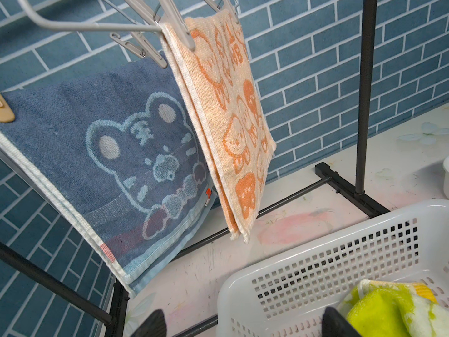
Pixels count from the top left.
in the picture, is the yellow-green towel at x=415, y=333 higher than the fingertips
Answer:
no
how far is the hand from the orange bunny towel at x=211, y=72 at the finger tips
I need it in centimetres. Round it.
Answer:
21 centimetres
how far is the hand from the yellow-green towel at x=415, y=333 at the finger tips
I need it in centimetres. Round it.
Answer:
24 centimetres
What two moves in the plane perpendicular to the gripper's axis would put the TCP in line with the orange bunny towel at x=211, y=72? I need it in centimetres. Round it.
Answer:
left 3 centimetres and up 9 centimetres
